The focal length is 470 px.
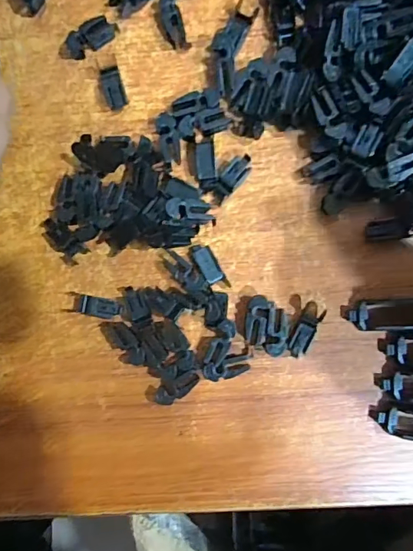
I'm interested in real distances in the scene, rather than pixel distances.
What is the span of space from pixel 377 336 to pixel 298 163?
0.105m

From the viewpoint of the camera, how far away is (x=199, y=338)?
263 millimetres

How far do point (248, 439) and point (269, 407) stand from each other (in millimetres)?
21

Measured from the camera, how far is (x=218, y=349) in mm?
253

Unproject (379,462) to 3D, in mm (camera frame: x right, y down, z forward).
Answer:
(96, 105, 255)

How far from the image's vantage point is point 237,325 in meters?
0.262

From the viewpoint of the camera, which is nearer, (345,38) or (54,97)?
(345,38)

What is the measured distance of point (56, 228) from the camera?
0.263 meters

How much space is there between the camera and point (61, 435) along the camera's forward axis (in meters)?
0.261

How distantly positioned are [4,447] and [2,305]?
0.085 metres

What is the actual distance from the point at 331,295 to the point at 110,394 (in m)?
0.138

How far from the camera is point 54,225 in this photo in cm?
26.4

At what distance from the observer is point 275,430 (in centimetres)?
25.7

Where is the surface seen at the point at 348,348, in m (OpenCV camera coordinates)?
(0.079, 0.042, 0.261)

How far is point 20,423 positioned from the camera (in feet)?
0.866

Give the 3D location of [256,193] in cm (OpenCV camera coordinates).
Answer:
(2.7, -4.4, 26.7)

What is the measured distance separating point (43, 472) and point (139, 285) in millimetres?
123

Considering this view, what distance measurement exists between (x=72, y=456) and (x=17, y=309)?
9.2 cm

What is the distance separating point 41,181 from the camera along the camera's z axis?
0.273 metres
